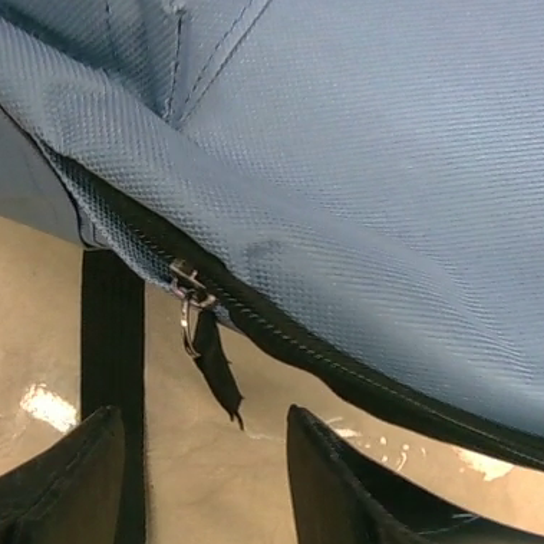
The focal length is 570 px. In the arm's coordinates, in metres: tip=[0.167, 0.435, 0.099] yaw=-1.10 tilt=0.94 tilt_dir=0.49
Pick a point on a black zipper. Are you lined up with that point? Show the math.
Black zipper: pixel (276, 333)
Spot straight below the gripper: (210, 409)
Offset right in the picture ≈ 0.014 m
Offset up in the picture ≈ 0.019 m
Picture right, in the arm's axes = (cos(yaw), sin(yaw)) = (cos(-1.10), sin(-1.10)) = (0.454, -0.891)
Picture up, in the arm's axes = (-sin(yaw), cos(yaw)) = (0.891, 0.454)
Move = offset right · picture right + offset up · picture up = 0.014 · (0.454, -0.891) + 0.019 · (0.891, 0.454) = (0.023, -0.004) m
Target = tip + move = (0.167, 0.435) + (0.023, -0.004) = (0.190, 0.431) m
Length of the move = √(0.023² + (-0.004)²) = 0.023 m
Lined up (within 0.02 m)? 0.023 ≥ 0.02, so no
